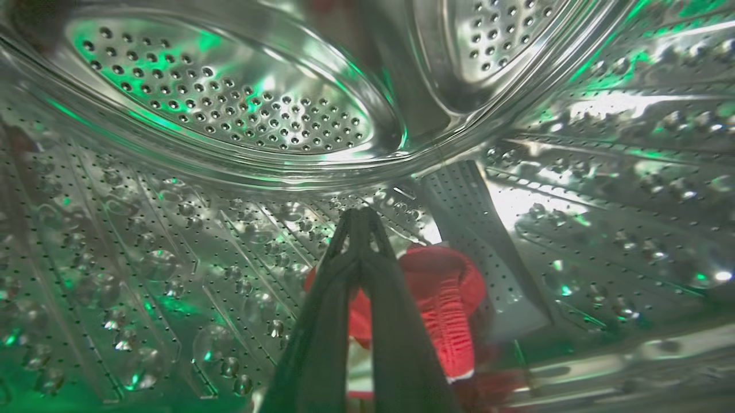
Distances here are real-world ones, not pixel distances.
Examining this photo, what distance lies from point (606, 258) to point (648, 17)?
0.655ft

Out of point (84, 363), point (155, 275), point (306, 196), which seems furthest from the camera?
point (306, 196)

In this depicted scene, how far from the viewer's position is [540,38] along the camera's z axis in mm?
271

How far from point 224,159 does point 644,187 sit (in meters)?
0.359

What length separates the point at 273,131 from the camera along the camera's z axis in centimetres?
28.6

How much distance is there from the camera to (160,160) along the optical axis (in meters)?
0.259

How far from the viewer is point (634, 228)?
0.633 feet

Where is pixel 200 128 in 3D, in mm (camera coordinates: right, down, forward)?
(-156, -67, 264)

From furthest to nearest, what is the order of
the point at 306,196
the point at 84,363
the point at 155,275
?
the point at 306,196 > the point at 155,275 > the point at 84,363

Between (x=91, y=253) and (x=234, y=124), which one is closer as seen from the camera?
(x=91, y=253)

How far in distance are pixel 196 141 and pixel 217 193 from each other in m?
0.053

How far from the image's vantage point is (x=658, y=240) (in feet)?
0.590

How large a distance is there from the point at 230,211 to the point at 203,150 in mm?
66

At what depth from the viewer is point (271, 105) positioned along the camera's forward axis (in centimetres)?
26.9

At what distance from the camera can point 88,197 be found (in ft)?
0.695

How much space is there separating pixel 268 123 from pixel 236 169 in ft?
0.201

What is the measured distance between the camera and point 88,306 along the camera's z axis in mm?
181

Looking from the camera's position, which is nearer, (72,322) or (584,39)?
(72,322)

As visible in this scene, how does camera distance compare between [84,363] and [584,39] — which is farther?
[584,39]

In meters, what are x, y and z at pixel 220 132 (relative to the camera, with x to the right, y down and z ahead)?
(-0.141, -0.065, 0.272)

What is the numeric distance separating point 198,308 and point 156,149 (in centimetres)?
15.0

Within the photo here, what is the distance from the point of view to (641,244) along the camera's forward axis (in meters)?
0.187

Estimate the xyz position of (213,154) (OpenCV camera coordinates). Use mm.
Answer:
(-153, -45, 281)
